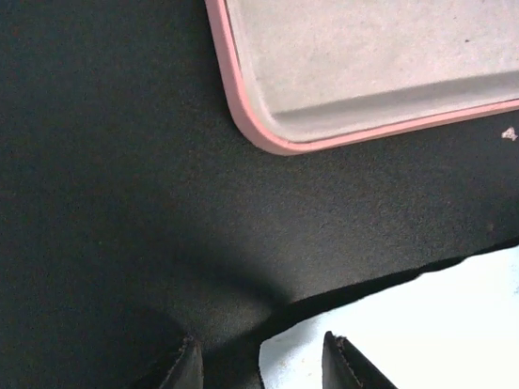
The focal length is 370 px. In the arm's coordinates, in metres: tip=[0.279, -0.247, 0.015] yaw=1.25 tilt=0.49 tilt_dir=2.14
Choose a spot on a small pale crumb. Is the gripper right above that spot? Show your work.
Small pale crumb: pixel (510, 133)
Spot straight below the gripper: (254, 345)
Gap right in the image ≈ 0.089 m
Gap up in the image ≈ 0.063 m
Image right, in the arm's axes = (cos(yaw), sin(yaw)) = (cos(1.25), sin(1.25)) = (0.315, 0.949)
Image up, in the arm's axes = (-sin(yaw), cos(yaw)) = (-0.949, 0.315)
Move = gap right * image right + gap up * image up = 0.089 * (0.315, 0.949) + 0.063 * (-0.949, 0.315) = (-0.032, 0.104) m
Goal = tip + move = (0.279, -0.247) + (-0.032, 0.104) = (0.247, -0.143) m
Distance to move = sqrt((-0.032)^2 + 0.104^2) = 0.109 m
Lined up (within 0.02 m)? 0.109 >= 0.02, so no
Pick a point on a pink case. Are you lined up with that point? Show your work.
Pink case: pixel (305, 129)
Spot straight below the gripper: (254, 345)
Gap right in the image ≈ 0.009 m
Gap up in the image ≈ 0.058 m
Image right, in the arm's axes = (cos(yaw), sin(yaw)) = (cos(1.25), sin(1.25)) = (0.315, 0.949)
Image up, in the arm's axes = (-sin(yaw), cos(yaw)) = (-0.949, 0.315)
Move = gap right * image right + gap up * image up = 0.009 * (0.315, 0.949) + 0.058 * (-0.949, 0.315) = (-0.052, 0.027) m
Goal = tip + move = (0.279, -0.247) + (-0.052, 0.027) = (0.227, -0.220) m
Distance to move = sqrt((-0.052)^2 + 0.027^2) = 0.059 m
Lined up (within 0.02 m)? 0.059 >= 0.02, so no
